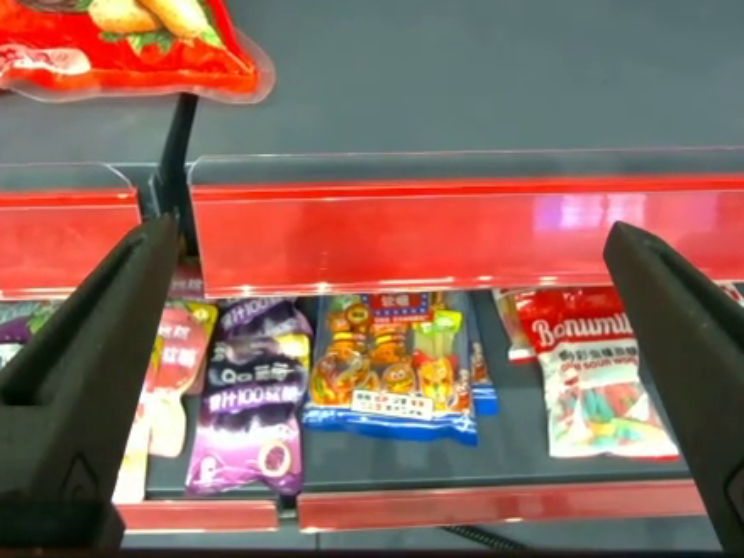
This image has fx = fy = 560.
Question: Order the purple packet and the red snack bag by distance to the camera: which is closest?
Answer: red snack bag

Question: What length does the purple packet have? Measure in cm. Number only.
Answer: 13.2

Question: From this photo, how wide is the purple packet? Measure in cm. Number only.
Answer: 8.9

